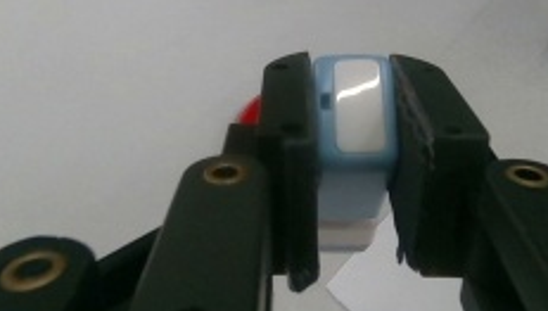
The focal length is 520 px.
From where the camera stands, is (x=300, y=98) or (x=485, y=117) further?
(x=485, y=117)

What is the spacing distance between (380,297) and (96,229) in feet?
0.439

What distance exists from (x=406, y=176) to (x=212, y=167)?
3.6 cm

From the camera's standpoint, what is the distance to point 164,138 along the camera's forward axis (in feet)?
0.913

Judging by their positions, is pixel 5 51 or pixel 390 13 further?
pixel 390 13

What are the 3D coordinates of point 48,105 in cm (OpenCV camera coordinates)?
(-12.1, -2.7, 28.7)

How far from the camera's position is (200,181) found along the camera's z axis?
0.079m

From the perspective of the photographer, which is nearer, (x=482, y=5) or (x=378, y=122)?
(x=378, y=122)

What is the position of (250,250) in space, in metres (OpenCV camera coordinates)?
(-0.003, 0.012, 0.064)

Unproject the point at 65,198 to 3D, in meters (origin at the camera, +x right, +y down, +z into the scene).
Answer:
(-0.098, 0.020, 0.252)

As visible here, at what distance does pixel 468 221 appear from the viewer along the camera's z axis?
0.282 ft

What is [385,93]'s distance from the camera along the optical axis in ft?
0.340

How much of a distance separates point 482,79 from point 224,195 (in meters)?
0.294

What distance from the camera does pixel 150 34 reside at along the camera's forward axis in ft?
1.073

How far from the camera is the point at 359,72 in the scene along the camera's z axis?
106 millimetres

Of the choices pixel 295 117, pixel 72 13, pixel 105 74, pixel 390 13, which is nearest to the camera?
pixel 295 117

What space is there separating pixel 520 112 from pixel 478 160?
0.260m

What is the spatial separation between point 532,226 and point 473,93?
0.893 ft

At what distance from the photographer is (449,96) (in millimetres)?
95

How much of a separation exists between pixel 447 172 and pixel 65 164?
22.4 cm

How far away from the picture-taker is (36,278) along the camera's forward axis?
0.209 ft

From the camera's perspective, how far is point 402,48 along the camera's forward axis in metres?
0.338

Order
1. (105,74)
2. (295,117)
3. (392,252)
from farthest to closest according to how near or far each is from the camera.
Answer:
(105,74), (392,252), (295,117)
